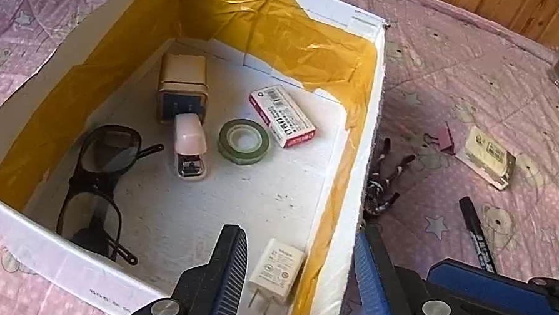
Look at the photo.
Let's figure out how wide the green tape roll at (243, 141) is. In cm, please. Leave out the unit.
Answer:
5.0
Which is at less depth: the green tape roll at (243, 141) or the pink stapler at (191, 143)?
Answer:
pink stapler
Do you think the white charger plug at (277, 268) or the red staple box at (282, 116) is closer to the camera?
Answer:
white charger plug
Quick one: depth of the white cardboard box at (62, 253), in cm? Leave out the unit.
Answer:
15.7
